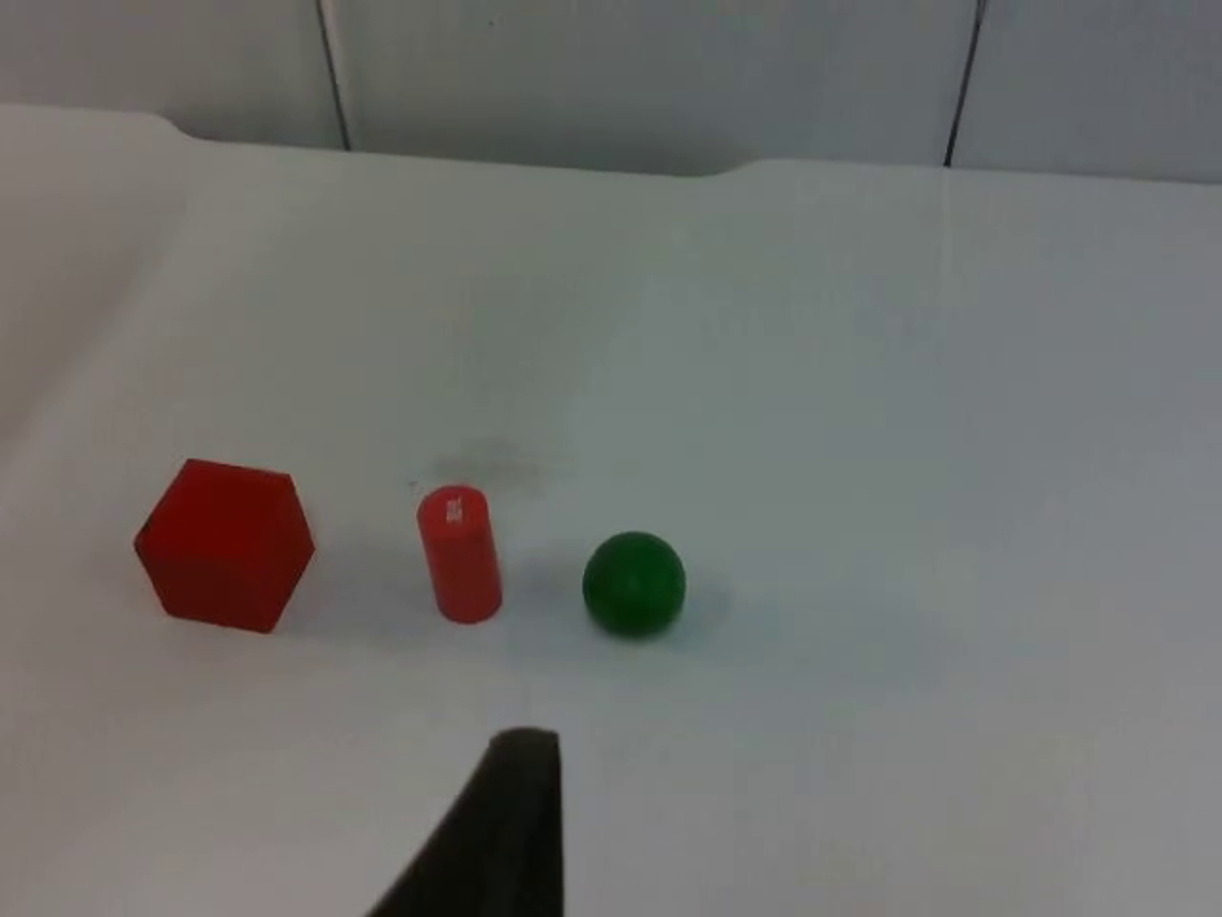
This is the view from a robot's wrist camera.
**the green ball, width
I need it in centimeters. Leave out the unit.**
4.3

**The green ball is how far from the camera? I need it in centimeters. Leave out the unit.**
47.0

**What distance is the cube from the camera at? I need it in centimeters. Leave out the unit.**
47.2

